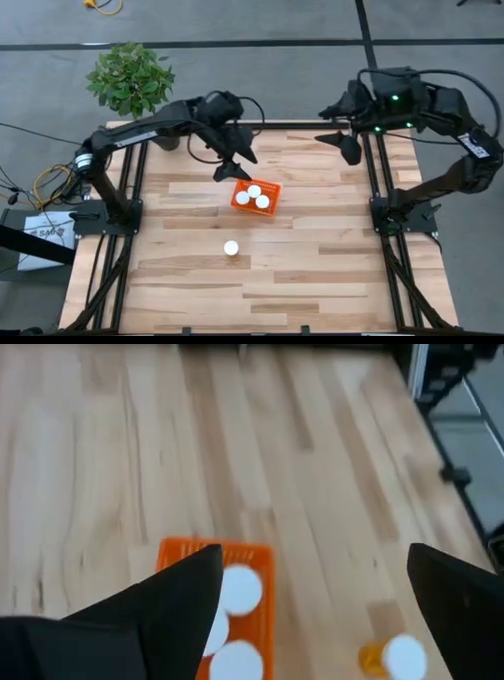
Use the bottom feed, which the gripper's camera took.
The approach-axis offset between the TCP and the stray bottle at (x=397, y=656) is 6.0 inches.
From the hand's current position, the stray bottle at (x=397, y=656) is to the right.
